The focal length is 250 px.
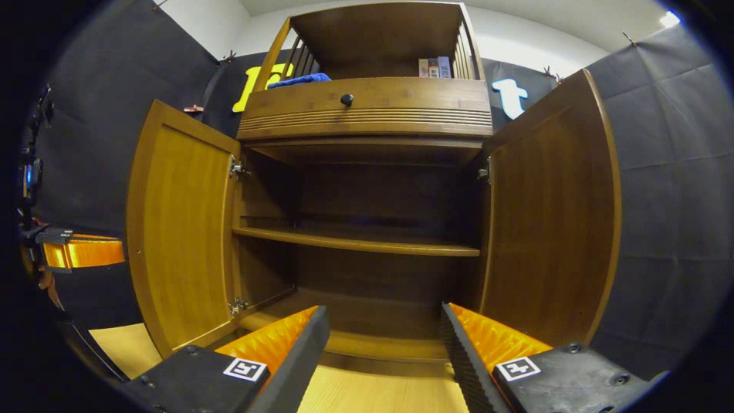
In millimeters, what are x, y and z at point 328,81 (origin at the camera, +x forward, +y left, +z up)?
(494, 93, 322)

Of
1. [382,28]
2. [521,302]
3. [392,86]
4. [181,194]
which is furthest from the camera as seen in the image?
[382,28]

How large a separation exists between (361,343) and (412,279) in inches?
13.23

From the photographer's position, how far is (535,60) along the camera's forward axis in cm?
105.3

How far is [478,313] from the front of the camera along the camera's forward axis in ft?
1.282

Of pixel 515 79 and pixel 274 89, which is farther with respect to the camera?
pixel 515 79

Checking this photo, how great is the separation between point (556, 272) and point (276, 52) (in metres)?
0.889

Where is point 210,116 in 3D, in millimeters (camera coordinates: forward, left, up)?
(964, 780, 484)

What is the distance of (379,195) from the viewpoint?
78.8cm

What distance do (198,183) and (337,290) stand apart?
0.605 m

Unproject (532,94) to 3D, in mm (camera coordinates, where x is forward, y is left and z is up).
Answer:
(956, -857, 661)

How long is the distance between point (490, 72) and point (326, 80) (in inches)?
38.43

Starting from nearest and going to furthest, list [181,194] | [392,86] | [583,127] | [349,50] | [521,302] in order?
[583,127] < [521,302] < [181,194] < [392,86] < [349,50]

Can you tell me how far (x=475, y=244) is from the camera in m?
0.468

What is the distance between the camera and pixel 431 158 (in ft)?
1.859

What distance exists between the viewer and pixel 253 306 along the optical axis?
575 mm

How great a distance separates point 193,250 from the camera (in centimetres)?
39.1

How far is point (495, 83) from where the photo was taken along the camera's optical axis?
0.975 metres

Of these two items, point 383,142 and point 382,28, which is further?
point 382,28

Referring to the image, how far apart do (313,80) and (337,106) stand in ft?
0.485

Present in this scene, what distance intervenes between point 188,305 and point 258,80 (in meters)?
0.647

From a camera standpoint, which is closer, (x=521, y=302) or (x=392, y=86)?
(x=521, y=302)

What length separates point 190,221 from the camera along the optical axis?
38.5 centimetres
